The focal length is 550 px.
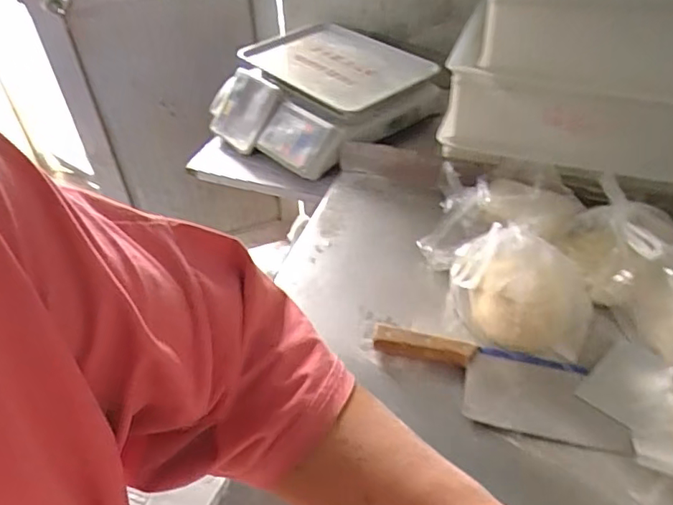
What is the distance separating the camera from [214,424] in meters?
0.312

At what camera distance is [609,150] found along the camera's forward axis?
2.563ft

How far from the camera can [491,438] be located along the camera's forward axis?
21.99 inches

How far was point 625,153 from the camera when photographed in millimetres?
778

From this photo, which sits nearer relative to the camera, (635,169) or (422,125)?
(635,169)

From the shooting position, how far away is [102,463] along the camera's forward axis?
26.1 cm

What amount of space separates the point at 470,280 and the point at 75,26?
1.106 meters

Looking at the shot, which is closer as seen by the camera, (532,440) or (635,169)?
(532,440)

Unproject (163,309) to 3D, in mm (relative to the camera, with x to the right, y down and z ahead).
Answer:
(-89, 29, 285)

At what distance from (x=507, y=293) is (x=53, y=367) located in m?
0.489

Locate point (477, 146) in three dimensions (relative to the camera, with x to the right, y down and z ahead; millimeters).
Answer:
(210, -158, 827)

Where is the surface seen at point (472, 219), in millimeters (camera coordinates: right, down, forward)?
(189, -46, 773)

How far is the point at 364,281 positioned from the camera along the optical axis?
0.735 meters

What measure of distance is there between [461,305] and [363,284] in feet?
0.432

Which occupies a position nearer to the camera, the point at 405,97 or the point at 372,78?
the point at 405,97

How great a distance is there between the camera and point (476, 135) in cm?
81.3

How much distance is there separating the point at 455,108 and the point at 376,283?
28.2 centimetres

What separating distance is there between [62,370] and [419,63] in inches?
35.86

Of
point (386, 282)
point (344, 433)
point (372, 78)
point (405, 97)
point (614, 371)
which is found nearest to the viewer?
point (344, 433)

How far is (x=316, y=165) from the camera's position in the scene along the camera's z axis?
0.922 meters

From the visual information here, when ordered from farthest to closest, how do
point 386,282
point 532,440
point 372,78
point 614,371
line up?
point 372,78 → point 386,282 → point 614,371 → point 532,440

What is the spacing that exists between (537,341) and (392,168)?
0.377 m

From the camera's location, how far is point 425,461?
0.965 ft
